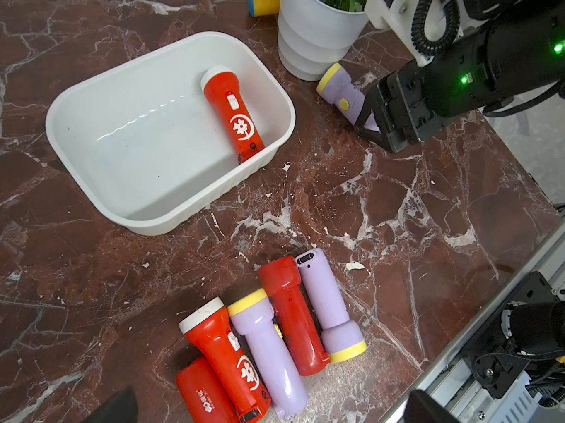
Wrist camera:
On which side of the gripper does the red flashlight at (278, 274) appear in the picture, right or left?
Answer: right
closer to the fingertips — the shallow white plastic tub at (137, 135) or the white flower pot at (319, 32)?
Answer: the shallow white plastic tub
On the screen, to get to the red flashlight at (278, 274), which vertical direction does the shallow white plastic tub at (137, 135) need to take?
Answer: down
Which direction on screen, down or up, brings the white flower pot at (319, 32) to the lilac flashlight at (341, 336)?
Answer: down
Seen in this image, does the gripper lie right or left of the lilac flashlight at (341, 336)?
Answer: left
do the fingertips overshoot the lilac flashlight at (341, 336) when the gripper goes 230 millimeters forward? Answer yes or no.
Answer: yes
